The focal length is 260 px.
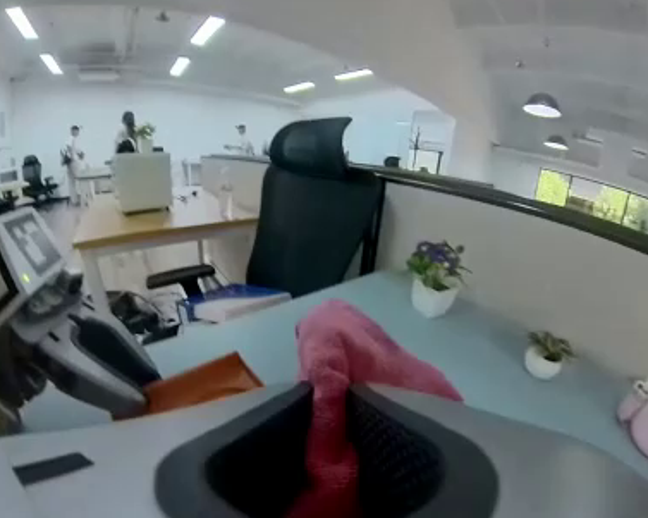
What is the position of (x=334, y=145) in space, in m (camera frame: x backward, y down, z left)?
(-0.648, -0.300, -0.026)

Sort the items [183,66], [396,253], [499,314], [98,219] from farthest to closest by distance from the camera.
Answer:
[183,66]
[98,219]
[396,253]
[499,314]

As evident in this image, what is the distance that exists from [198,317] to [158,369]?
0.466m

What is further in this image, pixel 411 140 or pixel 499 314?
pixel 411 140

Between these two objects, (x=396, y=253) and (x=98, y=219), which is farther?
(x=98, y=219)

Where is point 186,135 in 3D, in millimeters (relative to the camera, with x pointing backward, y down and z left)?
(-4702, -2534, 2852)

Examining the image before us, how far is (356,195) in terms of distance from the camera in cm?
65.0

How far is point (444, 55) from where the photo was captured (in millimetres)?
3115

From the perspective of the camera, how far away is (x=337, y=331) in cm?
11.9

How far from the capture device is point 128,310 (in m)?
1.399

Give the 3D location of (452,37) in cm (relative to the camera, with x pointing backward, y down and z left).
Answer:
(-300.1, -347.7, -197.7)

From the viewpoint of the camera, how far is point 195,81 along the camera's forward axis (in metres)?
4.295

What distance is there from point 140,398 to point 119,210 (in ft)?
4.227

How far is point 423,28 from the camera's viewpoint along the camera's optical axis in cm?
268.0

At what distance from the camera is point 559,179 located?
3.909 metres

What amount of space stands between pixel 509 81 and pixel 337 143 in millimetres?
5336

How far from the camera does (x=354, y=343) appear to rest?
0.377 feet

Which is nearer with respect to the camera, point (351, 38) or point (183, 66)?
point (351, 38)

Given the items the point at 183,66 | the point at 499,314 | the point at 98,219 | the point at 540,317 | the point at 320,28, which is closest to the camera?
the point at 540,317

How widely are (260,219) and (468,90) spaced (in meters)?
4.955

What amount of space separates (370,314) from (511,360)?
10.80 inches

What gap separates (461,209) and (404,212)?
0.156m

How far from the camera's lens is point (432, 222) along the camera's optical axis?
598 mm
